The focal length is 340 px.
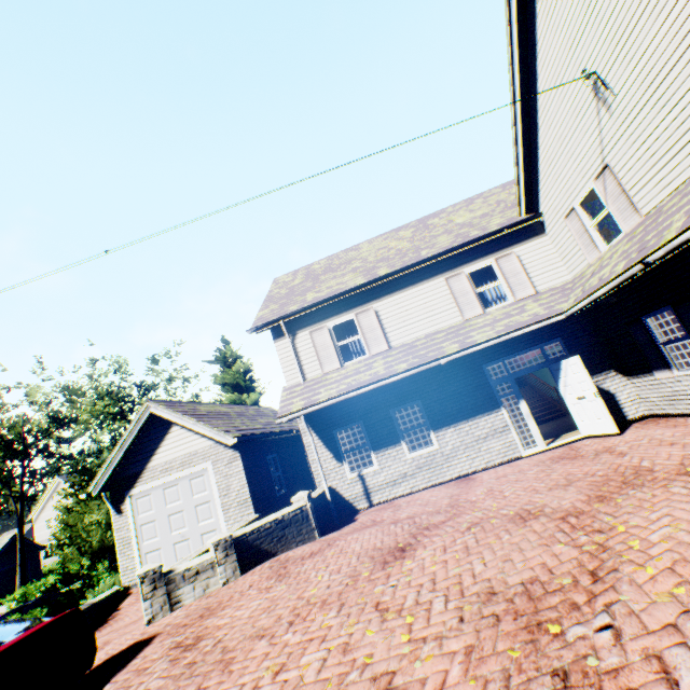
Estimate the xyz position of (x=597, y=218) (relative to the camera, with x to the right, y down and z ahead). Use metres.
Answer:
(6.57, -3.29, 8.97)

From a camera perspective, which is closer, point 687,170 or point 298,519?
point 687,170

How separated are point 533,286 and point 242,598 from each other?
11435mm

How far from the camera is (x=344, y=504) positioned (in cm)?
1100

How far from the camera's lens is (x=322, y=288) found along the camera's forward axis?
529 inches

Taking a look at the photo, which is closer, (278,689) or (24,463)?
(278,689)

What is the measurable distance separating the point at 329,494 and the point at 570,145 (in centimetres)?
1149

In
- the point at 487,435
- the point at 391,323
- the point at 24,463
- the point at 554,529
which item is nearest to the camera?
the point at 554,529

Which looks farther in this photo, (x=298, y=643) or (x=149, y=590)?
(x=149, y=590)

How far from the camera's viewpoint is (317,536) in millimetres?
8680

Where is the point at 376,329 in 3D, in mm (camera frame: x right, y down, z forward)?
(1089, -535, 11812)

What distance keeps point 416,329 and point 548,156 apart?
6.23 meters

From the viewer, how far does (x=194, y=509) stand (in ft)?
39.1

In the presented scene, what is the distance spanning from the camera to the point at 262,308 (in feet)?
46.8

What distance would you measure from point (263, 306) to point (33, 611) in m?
13.1

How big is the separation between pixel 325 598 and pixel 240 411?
1325cm

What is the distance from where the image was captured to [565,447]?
988 cm

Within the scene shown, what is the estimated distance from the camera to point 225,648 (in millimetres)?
4426

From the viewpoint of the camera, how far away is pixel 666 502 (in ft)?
14.5

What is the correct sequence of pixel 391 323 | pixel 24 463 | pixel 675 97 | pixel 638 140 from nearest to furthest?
pixel 675 97 → pixel 638 140 → pixel 391 323 → pixel 24 463

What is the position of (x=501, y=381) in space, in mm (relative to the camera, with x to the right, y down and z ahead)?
(4934, 1136, 10852)

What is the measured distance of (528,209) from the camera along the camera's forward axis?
1170 cm

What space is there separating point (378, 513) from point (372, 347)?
5063mm
